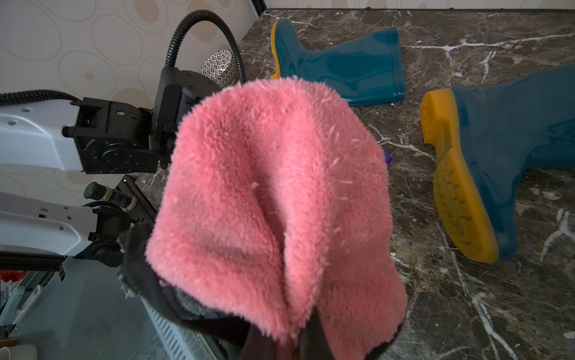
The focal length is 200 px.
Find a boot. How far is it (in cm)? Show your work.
Position in the image: (360, 68)
Edge pixels: (274, 58), (402, 68)
Span in the image = √((402 − 274)² + (68 − 58)²) = 128 px
Physical span ≈ 27.2 cm
Depth = focal length × physical span ÷ span in the image = 200 × 27.2 ÷ 128 = 42.5 cm
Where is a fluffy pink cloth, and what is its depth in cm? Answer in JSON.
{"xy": [270, 239], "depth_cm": 7.1}
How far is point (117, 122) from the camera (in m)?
0.237
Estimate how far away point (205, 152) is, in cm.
7.1
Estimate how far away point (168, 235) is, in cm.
6.9
